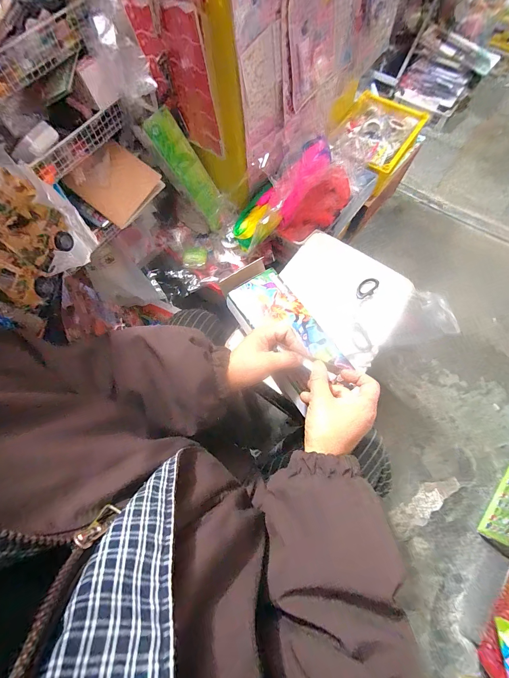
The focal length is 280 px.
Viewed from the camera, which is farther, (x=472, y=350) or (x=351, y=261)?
(x=472, y=350)

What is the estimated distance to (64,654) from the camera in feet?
0.349

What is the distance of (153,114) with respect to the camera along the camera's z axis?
54.0 centimetres

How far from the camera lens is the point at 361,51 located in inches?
26.29

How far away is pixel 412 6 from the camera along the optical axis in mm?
1320

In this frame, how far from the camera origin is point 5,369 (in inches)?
10.01

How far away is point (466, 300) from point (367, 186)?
1.834 ft

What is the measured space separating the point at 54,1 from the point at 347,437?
696 mm

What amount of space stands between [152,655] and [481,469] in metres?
1.042

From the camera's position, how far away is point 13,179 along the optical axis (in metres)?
0.366

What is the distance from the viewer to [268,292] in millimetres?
467

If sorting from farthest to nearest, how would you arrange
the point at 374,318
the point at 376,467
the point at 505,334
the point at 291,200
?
the point at 505,334 → the point at 291,200 → the point at 374,318 → the point at 376,467

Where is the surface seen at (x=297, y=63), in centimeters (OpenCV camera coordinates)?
(7.7, -50.1, 50.9)

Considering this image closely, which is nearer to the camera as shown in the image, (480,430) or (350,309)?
(350,309)

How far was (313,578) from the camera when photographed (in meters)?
0.225

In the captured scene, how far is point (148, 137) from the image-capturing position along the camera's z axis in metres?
0.556

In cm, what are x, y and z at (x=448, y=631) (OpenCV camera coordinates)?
(49.6, 74.8, 71.5)

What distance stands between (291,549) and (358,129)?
1.043m

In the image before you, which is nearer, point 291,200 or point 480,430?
point 291,200

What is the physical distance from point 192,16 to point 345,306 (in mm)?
497

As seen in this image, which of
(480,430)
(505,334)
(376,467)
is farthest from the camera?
(505,334)

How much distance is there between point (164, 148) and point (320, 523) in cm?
69.1

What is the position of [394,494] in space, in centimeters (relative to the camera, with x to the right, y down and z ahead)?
(41.0, 45.6, 81.7)
